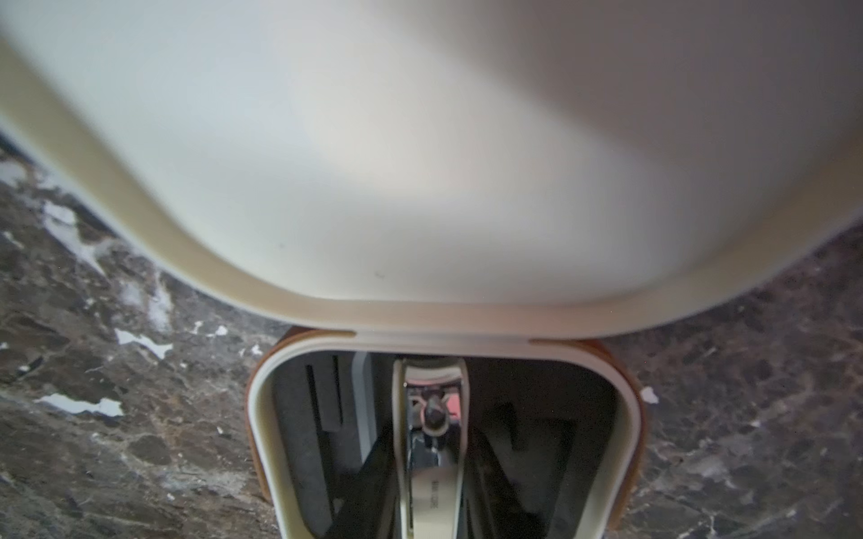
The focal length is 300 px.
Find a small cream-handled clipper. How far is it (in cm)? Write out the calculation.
Location: (429, 384)
Edges: (394, 448), (466, 448)
Span in the image = 466 - 394 = 72 px
Real span ≈ 1.9 cm
Distance from the camera = focal length * real span / span in the image = 300 * 1.9 / 72 = 7.9 cm
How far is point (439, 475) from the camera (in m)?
0.081
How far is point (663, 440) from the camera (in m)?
0.105
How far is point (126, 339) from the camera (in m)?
0.102
